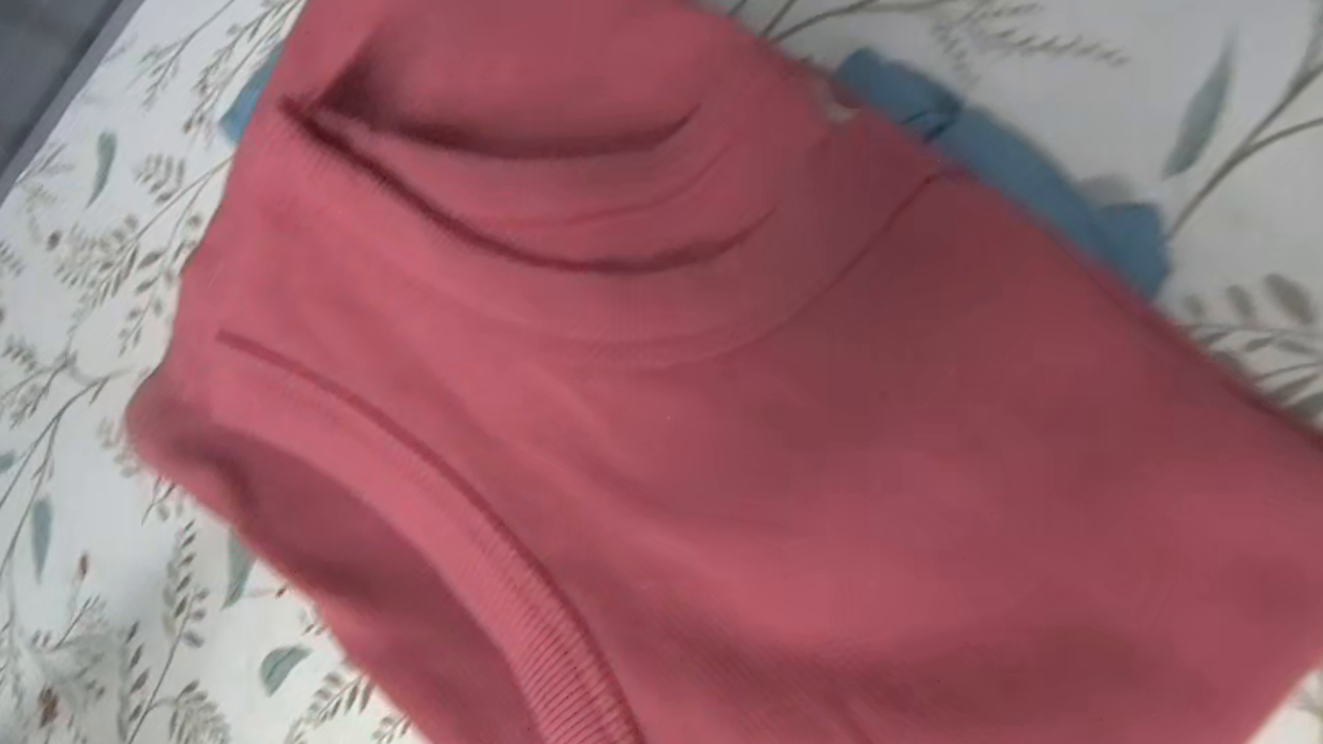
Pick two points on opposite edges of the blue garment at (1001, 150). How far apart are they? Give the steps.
Real size ≈ 8.5 cm
Edge pixels: (857, 49), (1169, 267)
Size in pixels = √((1169 - 857)² + (267 - 49)²) = 381 px
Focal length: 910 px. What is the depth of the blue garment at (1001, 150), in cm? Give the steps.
Depth = focal length · real size / size in pixels = 910 · 8.5 / 381 = 20.3 cm
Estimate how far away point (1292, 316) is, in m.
0.17
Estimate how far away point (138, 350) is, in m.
0.33
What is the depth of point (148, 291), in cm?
32.5
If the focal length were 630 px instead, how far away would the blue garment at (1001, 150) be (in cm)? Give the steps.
Depth = focal length · real size / size in pixels = 630 · 8.5 / 381 = 14.1 cm
